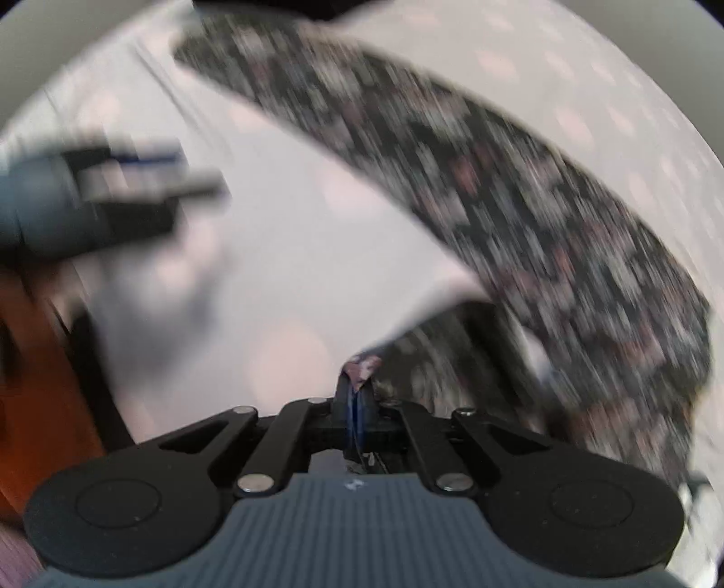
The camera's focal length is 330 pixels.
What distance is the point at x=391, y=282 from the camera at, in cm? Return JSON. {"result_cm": 25.1}
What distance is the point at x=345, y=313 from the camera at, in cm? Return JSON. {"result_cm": 26.8}
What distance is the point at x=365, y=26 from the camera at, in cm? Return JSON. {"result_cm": 30.9}
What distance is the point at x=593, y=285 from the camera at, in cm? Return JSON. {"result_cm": 24.8}
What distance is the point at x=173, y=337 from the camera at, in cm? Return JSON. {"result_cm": 26.1}
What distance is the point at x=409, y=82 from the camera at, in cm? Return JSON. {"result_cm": 28.2}
